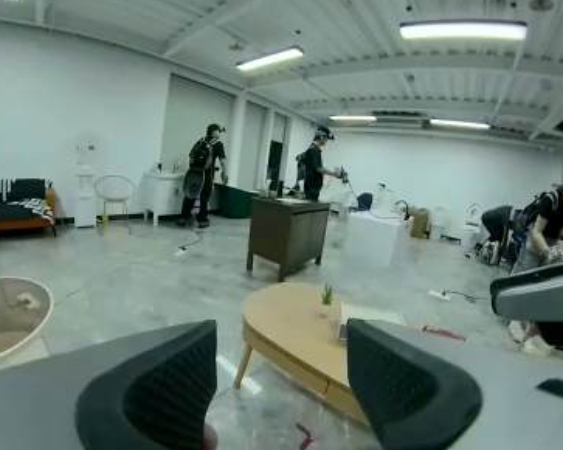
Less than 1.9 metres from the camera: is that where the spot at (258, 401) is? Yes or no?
Yes
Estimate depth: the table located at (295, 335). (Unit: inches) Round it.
The depth of the table located at (295, 335) is 32 inches.
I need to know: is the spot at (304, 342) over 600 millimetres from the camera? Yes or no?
Yes
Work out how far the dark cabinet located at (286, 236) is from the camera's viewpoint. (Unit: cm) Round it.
Looking through the camera, the dark cabinet located at (286, 236) is about 203 centimetres away.
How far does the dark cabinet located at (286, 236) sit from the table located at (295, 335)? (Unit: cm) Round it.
As the crow flies, the table located at (295, 335) to the dark cabinet located at (286, 236) is 126 centimetres.
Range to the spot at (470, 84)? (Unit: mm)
In this image, the depth of the spot at (470, 84) is roughly 2728 millimetres.
